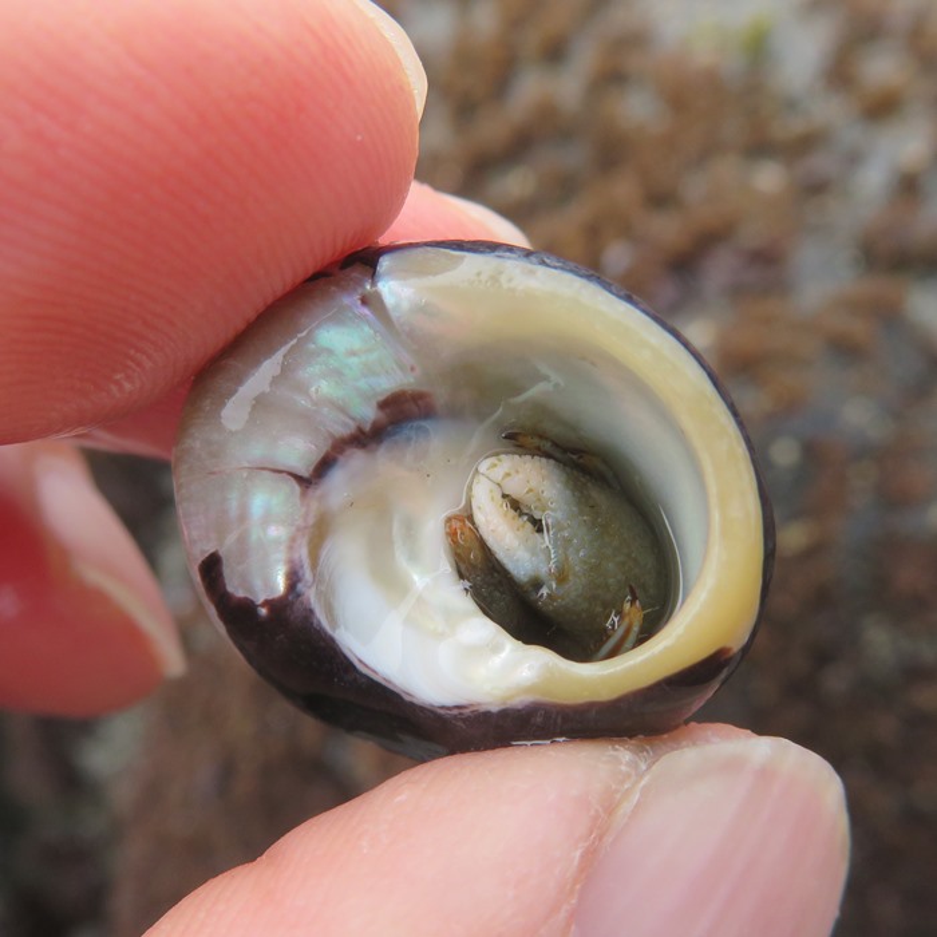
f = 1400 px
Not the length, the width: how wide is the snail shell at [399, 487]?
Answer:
About 2.0 centimeters.
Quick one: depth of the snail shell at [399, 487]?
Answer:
About 5.8 centimeters.
